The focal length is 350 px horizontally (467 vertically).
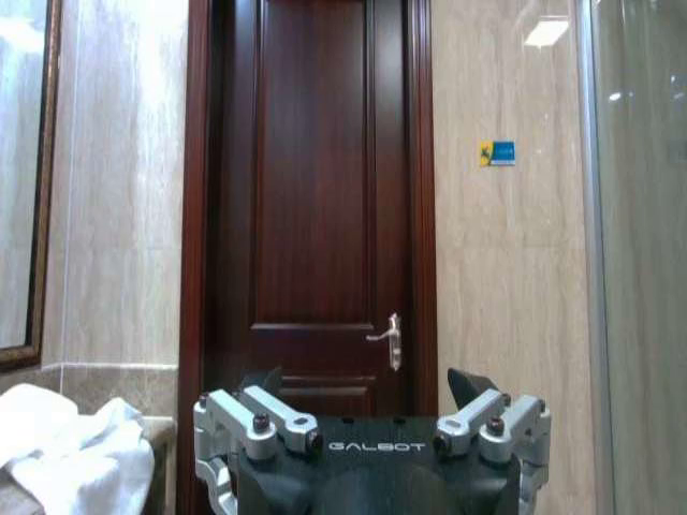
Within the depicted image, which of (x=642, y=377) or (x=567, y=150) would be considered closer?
(x=642, y=377)

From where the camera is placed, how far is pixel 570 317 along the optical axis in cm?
107.7

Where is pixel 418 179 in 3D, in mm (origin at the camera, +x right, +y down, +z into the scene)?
(213, -189, 1100)

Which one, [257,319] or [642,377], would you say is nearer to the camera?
[642,377]

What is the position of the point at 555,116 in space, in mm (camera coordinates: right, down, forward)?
(666, -349, 1135)

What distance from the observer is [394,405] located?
3.737 ft

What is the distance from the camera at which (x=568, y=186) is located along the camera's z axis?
3.664 ft

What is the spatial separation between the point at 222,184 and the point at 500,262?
3.071 feet

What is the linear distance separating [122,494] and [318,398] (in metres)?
0.558

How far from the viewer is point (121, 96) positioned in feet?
3.676

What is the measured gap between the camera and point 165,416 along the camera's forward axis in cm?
103.3

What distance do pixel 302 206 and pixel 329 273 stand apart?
19.5 centimetres

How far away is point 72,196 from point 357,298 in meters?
0.938

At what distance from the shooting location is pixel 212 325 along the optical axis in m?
1.129

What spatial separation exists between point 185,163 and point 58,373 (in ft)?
1.948

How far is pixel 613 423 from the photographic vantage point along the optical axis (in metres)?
0.989

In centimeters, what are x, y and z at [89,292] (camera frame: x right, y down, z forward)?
(-80.6, 7.6, 107.1)

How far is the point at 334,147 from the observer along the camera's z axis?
121.3 cm

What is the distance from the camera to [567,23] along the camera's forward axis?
1.163 metres

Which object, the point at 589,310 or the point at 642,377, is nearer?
the point at 642,377

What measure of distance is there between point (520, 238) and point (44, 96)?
144.2 cm
